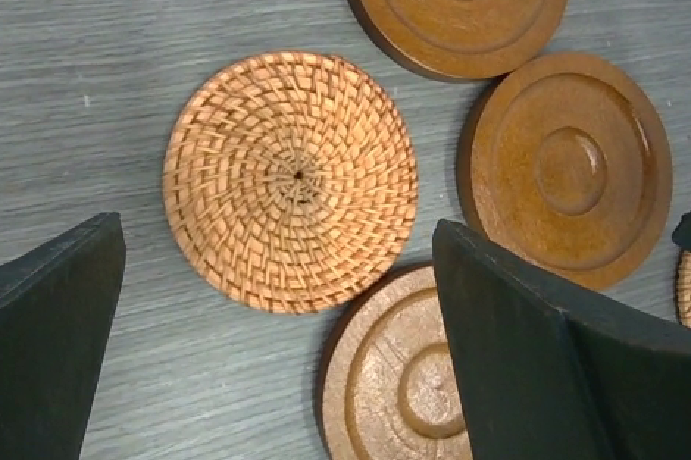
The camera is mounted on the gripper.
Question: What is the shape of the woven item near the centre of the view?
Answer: Round and flat

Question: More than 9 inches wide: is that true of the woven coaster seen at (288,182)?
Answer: No

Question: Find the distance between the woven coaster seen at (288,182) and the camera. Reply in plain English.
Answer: The distance between the lens and the woven coaster seen at (288,182) is 9.1 inches.

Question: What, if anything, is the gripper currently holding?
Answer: Nothing

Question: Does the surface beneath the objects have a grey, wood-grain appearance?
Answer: Yes, it does

